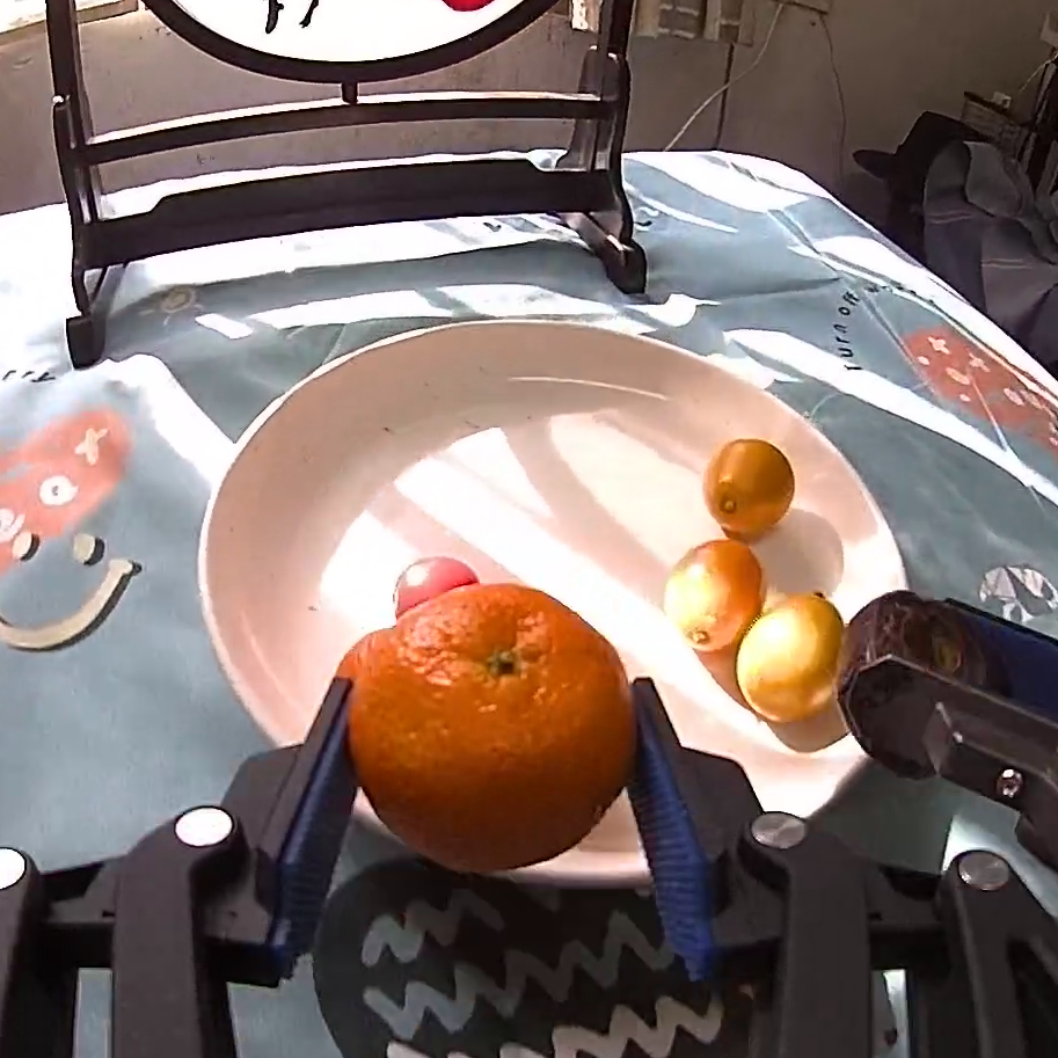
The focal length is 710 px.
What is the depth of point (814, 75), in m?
1.001
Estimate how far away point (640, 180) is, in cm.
57.8
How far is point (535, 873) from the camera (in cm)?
15.6
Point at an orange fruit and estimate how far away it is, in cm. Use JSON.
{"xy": [491, 736], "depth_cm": 9.0}
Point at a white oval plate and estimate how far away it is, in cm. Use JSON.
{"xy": [544, 453], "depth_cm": 30.9}
